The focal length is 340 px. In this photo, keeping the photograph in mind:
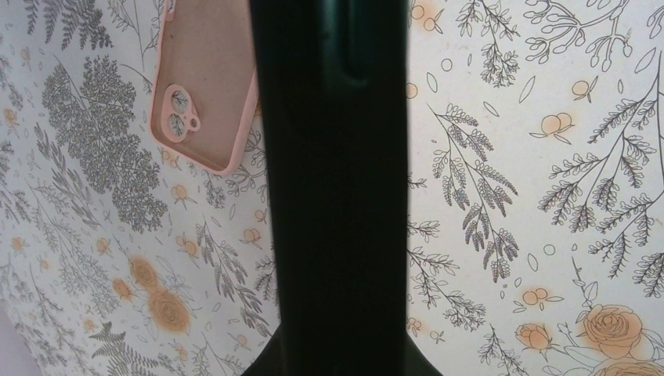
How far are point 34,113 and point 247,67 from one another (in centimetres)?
22.5

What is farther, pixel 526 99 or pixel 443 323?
pixel 443 323

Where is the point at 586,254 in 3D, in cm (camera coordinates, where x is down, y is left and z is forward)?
(3.6, -13.7, 18.1)

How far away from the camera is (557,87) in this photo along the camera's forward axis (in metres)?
0.166

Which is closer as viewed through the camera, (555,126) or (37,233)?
(555,126)

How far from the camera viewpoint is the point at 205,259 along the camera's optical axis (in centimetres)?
27.4

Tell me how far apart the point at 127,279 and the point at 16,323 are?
0.731 feet

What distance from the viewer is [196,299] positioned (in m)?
0.290

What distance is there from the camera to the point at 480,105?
0.590 feet

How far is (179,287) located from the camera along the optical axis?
0.293m

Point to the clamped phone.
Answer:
(337, 188)

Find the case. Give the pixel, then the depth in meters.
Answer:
(205, 86), 0.228 meters

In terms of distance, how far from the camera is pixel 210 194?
10.05 inches

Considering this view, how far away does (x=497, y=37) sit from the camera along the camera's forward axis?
0.169 meters

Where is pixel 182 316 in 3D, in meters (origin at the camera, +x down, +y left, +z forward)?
(0.116, 0.136, 0.302)

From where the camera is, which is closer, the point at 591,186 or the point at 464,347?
the point at 591,186

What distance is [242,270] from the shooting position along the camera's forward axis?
264mm

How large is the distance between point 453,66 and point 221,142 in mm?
156

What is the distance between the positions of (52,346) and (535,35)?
1.802ft
